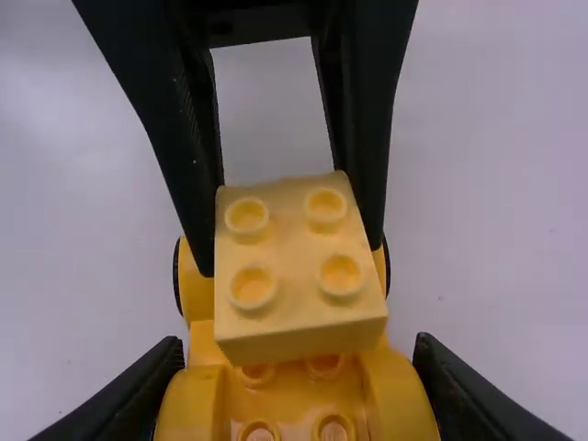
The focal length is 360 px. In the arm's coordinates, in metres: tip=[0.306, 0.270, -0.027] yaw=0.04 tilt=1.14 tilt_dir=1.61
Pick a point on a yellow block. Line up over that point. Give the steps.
Yellow block: at (299, 288)
Where the gripper would land: (297, 356)
Error right in the image: about 0.000 m
Error up in the image: about 0.003 m
Image right, in the arm's axes = (cos(yaw), sin(yaw)) = (cos(0.04), sin(0.04)) = (0.999, 0.040)
Image up, in the arm's axes = (-sin(yaw), cos(yaw)) = (-0.040, 0.999)
Move = error right * image right + error up * image up = 0.000 * (0.999, 0.040) + 0.003 * (-0.040, 0.999) = (0.000, 0.003) m
Goal = tip + move = (0.306, 0.270) + (0.000, 0.003) = (0.306, 0.273) m
Length of the move = sqrt(0.000^2 + 0.003^2) = 0.003 m
Lined up before moving (within 0.02 m)? 0.003 < 0.02, so yes
